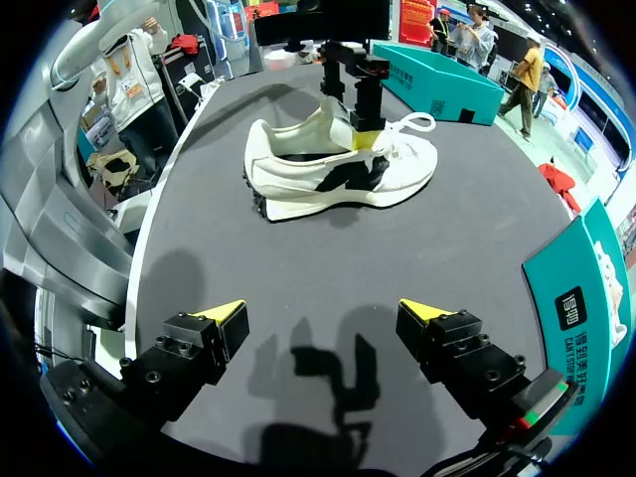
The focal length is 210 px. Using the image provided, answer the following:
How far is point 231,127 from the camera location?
45.2cm

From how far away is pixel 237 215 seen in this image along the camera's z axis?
0.983 ft

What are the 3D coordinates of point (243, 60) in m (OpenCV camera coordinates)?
(-1.548, -3.437, 3.040)

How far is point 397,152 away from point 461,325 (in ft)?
0.80

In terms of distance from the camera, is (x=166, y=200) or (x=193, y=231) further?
(x=166, y=200)

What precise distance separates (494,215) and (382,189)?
0.723 feet

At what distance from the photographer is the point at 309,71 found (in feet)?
2.25

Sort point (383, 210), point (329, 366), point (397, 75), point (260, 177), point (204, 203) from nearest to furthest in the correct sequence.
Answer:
point (329, 366)
point (260, 177)
point (383, 210)
point (204, 203)
point (397, 75)

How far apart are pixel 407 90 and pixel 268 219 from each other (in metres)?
0.50

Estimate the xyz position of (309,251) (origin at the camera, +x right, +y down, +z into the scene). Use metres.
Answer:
(-0.013, 0.028, 0.261)

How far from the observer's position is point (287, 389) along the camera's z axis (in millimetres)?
174

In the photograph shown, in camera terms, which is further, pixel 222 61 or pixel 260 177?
pixel 222 61

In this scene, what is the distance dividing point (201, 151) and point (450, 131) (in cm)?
60.0

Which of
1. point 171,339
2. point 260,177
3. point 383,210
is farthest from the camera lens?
point 383,210

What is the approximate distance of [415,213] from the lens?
282mm

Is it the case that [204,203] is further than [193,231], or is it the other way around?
[204,203]

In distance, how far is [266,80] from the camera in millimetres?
649

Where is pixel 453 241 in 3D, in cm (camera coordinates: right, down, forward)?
(18.7, 1.8, 25.3)

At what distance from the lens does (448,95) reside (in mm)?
365

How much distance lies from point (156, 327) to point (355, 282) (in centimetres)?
28.6

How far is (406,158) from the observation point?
263mm

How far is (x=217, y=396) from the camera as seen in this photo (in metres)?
0.17

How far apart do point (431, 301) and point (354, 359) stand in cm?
11.2
